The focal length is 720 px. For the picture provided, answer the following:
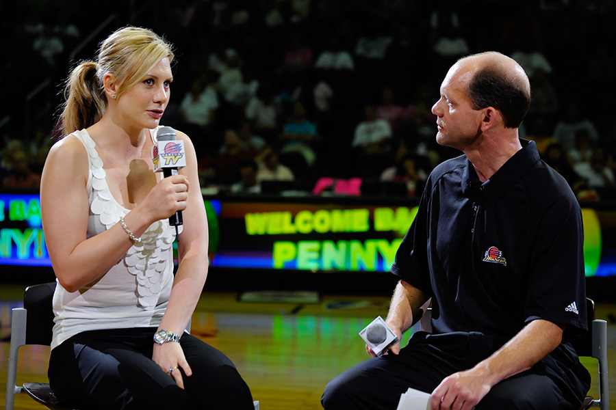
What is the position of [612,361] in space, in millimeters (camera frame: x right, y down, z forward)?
(1910, 980, 4527)

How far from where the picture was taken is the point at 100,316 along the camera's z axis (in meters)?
2.18

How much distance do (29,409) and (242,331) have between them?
5.99 feet

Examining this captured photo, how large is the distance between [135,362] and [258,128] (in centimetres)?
749

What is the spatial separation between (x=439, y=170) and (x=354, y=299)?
381 centimetres

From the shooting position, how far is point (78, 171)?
213 cm

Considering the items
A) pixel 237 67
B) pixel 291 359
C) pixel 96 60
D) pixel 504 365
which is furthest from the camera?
pixel 237 67

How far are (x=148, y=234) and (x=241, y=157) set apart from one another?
19.1 feet

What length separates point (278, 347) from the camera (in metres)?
4.62

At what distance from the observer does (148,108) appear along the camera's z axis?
2201 mm

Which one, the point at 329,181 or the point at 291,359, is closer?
the point at 291,359

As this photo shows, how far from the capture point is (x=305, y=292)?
20.5 feet

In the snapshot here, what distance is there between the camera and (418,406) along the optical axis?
77.4 inches

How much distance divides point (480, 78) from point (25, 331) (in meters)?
1.65

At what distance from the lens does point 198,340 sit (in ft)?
7.34

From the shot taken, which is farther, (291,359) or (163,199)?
(291,359)

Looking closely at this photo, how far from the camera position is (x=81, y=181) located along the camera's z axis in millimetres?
2131

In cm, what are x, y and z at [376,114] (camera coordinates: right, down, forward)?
(87, -115, 918)

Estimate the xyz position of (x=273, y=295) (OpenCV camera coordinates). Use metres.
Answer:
(-0.29, 0.77, 6.16)

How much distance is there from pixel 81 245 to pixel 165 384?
461 mm

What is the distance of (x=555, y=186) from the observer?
6.98 ft

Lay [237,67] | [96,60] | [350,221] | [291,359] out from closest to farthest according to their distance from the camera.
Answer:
[96,60], [291,359], [350,221], [237,67]

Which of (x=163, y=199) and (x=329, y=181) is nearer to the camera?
(x=163, y=199)
